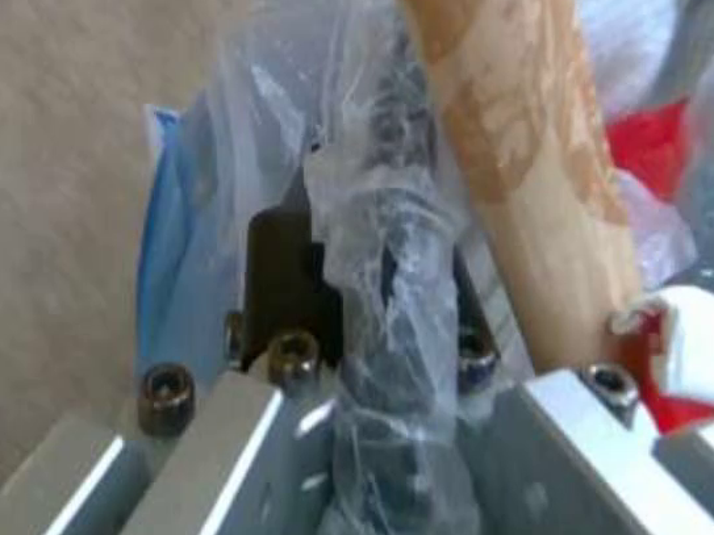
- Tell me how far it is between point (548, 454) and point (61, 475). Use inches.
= 2.4
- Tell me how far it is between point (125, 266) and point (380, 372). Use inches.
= 13.9
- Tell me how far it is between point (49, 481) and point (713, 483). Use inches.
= 3.1
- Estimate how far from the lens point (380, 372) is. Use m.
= 0.100
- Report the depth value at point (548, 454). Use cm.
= 8.6
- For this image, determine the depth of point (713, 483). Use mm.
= 82
